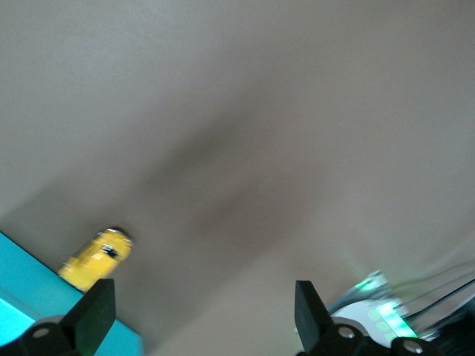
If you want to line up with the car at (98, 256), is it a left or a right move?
left
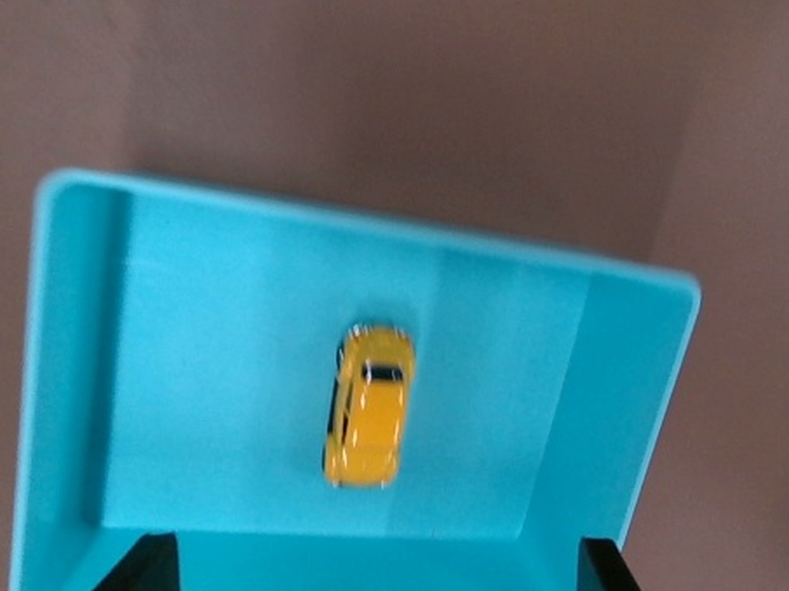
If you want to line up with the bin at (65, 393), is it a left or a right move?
left
